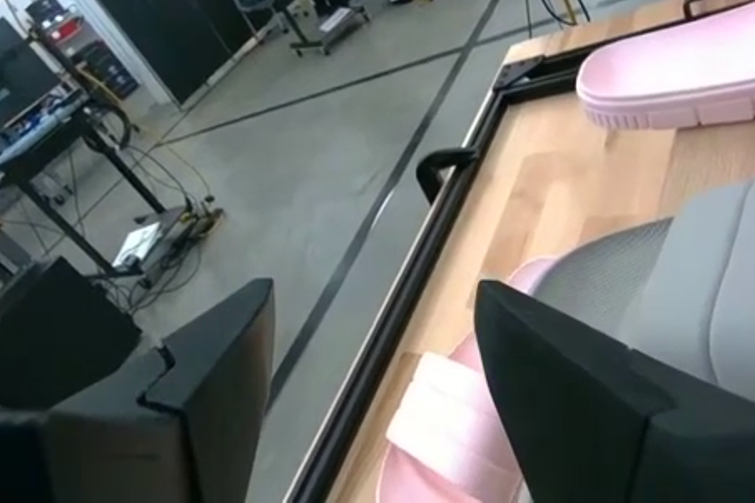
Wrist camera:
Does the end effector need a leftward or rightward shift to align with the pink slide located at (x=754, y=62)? right
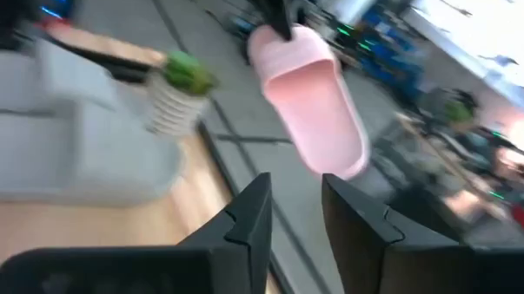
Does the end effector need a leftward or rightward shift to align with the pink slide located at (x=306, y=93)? right
